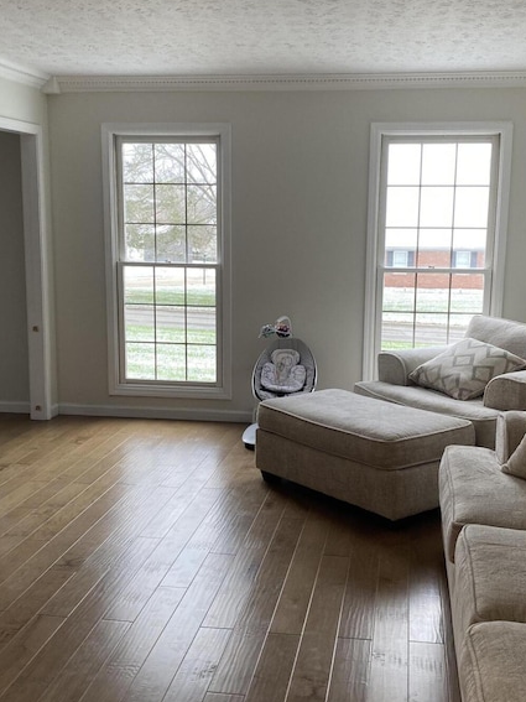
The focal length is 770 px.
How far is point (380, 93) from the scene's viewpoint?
5612 millimetres

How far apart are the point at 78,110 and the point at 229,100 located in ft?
3.89

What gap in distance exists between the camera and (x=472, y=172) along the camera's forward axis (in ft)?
18.5

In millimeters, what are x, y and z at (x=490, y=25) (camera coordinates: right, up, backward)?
(1218, 1739, -4076)

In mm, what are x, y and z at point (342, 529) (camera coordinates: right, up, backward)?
(408, -917, -3940)

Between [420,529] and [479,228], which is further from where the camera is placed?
[479,228]

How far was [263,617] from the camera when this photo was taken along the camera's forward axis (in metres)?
3.02

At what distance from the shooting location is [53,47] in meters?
4.86

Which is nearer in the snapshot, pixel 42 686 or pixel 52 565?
pixel 42 686

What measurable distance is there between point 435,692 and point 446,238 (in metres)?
3.87

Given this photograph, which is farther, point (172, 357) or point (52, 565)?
point (172, 357)

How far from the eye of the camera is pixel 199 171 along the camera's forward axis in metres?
6.00

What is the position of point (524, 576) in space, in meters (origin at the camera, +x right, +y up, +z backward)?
(0.78, -0.67, -2.27)

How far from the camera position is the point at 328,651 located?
276 centimetres

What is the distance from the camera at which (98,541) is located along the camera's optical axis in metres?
3.78

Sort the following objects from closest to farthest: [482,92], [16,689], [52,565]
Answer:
[16,689] < [52,565] < [482,92]

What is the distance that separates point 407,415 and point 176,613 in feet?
5.94

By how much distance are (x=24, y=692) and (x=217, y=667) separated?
2.08ft

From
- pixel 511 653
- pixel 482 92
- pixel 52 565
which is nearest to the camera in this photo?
pixel 511 653

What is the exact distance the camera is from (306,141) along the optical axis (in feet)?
18.9

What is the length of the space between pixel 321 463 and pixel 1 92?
3.39 meters

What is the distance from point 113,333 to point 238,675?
3.99 meters

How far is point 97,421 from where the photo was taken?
20.4 feet
